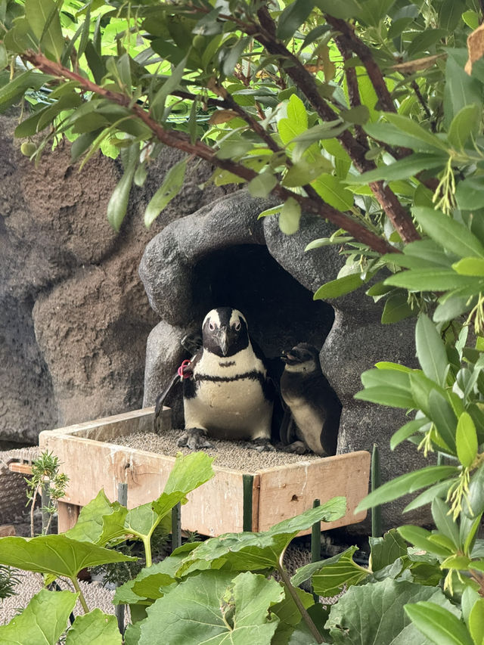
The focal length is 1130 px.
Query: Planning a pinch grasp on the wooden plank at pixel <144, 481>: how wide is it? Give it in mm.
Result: Probably around 198 mm.
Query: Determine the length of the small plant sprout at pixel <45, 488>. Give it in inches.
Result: Roughly 8.5 in.
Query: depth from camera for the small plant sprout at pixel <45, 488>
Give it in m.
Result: 2.933 m, roughly.
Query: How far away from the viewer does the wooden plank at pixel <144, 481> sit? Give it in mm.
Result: Around 4128 mm.
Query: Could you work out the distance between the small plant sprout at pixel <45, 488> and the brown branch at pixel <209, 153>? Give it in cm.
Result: Roughly 120.7 cm.
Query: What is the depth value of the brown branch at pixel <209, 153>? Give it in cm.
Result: Maybe 209.5 cm.
